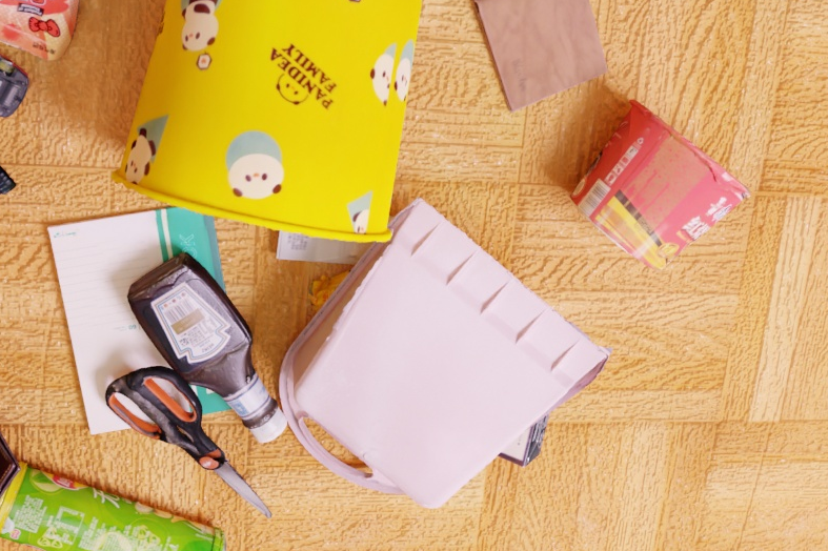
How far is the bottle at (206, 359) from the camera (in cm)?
89.7
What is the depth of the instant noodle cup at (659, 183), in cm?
88.8
